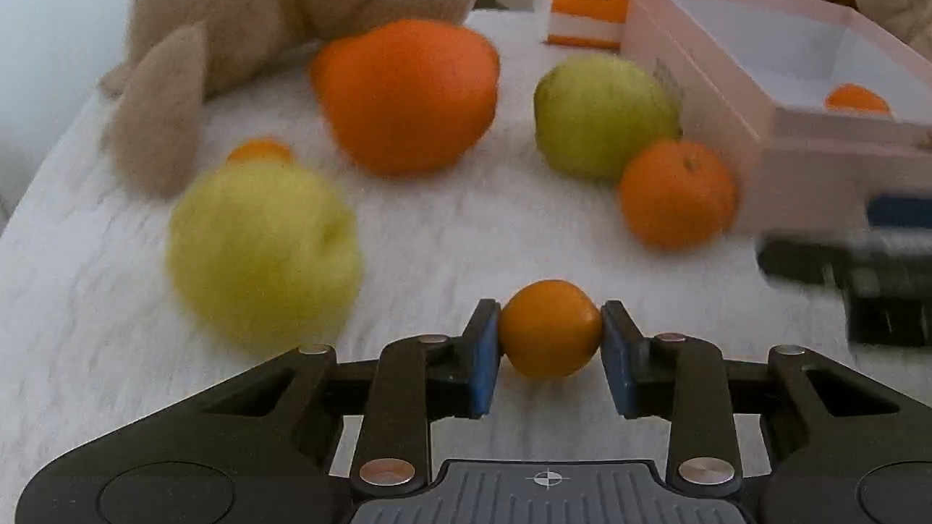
Looking at a see-through print of this image from behind, is the large orange at column 405, row 93 to the right or left of the small orange fruit at column 679, row 194?
(A) left (B) right
(B) right
If tape were laid horizontally from the left edge of the picture, which would it reach using less tape, the large orange at column 405, row 93 or the small orange fruit at column 679, row 194?
(A) the small orange fruit (B) the large orange
(B) the large orange
